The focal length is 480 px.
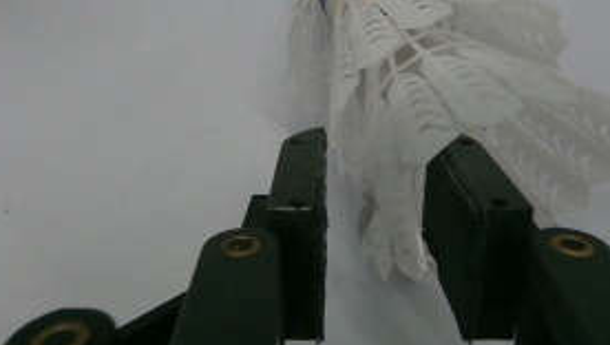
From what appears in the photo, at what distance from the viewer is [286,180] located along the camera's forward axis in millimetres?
83

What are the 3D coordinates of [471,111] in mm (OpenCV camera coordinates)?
(26, -9, 72)

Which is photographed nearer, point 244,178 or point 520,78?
point 520,78

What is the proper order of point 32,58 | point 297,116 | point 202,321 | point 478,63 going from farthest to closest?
1. point 32,58
2. point 297,116
3. point 478,63
4. point 202,321

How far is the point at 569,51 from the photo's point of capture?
0.508 ft

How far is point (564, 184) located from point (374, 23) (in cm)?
5.3

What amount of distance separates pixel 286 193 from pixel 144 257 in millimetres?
70

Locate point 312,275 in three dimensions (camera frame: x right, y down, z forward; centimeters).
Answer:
(0.1, 1.6, 7.7)

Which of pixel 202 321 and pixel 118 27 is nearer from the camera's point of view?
pixel 202 321

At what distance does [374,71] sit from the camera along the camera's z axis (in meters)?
0.085

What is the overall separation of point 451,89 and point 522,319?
1.45 inches

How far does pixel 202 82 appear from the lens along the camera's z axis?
0.526 feet

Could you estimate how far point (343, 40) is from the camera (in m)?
0.097

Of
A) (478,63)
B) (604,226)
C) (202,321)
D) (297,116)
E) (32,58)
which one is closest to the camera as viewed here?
(202,321)

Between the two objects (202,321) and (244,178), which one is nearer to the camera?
(202,321)

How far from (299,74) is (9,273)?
97 millimetres

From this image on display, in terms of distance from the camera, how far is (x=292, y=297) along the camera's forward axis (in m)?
0.078

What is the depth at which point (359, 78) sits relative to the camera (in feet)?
0.290

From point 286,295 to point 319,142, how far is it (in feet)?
0.101

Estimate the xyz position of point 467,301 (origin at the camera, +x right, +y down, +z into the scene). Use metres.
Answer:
(0.026, 0.021, 0.077)

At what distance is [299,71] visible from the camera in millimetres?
149

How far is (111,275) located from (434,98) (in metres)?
0.098

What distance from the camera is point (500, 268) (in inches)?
2.83
